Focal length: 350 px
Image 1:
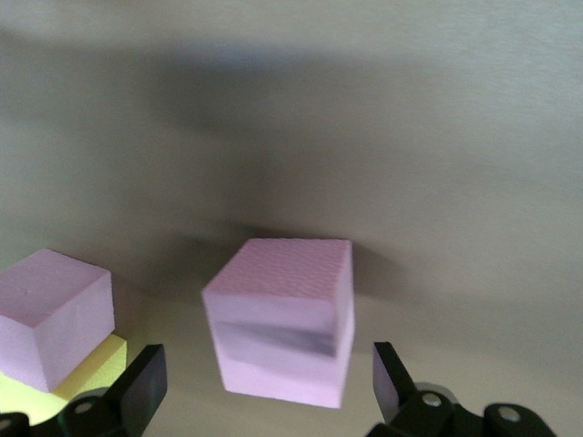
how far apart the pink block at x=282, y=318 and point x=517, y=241 4.7 inches
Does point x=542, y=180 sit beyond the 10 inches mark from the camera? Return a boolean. False
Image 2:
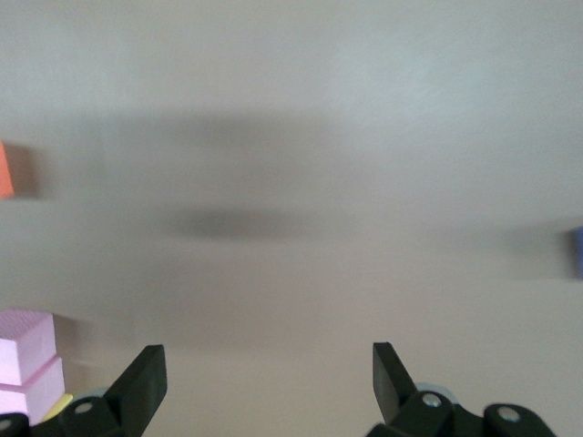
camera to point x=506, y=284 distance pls 15.7 inches
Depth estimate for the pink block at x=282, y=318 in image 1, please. 6.0 inches
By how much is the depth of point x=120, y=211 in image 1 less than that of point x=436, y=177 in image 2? 5.3 inches
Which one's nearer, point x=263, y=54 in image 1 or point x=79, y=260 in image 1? Point x=263, y=54 in image 1
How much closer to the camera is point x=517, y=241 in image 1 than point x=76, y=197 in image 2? 9.2 inches
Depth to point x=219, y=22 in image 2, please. 13.2 inches
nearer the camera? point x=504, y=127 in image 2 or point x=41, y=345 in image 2 Point x=504, y=127 in image 2
